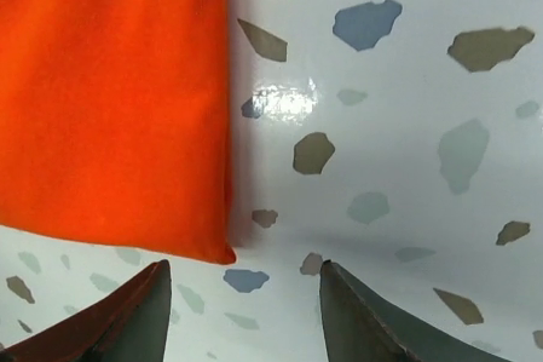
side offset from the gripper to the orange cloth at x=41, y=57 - left 6.9cm
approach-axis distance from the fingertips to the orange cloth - 6.1cm
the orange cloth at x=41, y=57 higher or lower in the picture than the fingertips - higher
